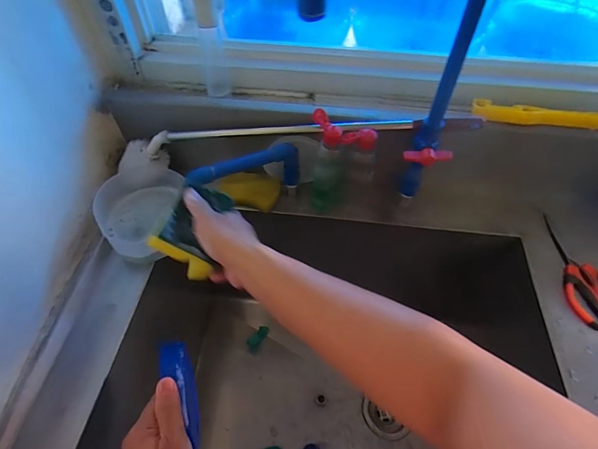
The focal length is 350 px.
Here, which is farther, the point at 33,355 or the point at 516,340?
the point at 516,340

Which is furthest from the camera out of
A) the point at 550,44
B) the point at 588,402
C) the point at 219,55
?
the point at 550,44

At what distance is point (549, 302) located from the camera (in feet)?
1.707

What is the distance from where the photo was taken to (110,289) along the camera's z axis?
1.735 feet

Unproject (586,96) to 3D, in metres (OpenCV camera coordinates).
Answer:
(0.494, -0.219, 0.596)

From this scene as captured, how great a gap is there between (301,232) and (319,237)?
0.049 m

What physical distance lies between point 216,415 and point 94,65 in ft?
3.045

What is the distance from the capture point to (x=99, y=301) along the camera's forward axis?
1.694 feet

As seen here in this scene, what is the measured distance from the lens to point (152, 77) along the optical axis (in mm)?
634

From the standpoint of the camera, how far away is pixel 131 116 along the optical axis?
60.0 cm

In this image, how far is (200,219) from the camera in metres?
0.386

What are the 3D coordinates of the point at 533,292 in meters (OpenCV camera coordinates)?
(0.365, 0.105, 0.543)

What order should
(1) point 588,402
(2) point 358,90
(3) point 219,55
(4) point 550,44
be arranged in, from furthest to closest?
(4) point 550,44 > (2) point 358,90 > (3) point 219,55 > (1) point 588,402

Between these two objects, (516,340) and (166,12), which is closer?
(516,340)

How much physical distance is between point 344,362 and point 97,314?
1.270ft

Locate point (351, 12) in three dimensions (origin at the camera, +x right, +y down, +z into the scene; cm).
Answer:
(10.3, -41.6, 68.7)

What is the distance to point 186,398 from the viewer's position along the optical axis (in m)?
0.369

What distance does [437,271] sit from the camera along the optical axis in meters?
0.756

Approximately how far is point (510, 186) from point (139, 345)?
0.711 metres

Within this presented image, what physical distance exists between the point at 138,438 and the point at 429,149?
0.484 meters

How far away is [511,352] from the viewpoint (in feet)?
1.930

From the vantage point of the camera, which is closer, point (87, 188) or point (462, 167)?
point (87, 188)

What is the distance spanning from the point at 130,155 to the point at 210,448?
841 millimetres
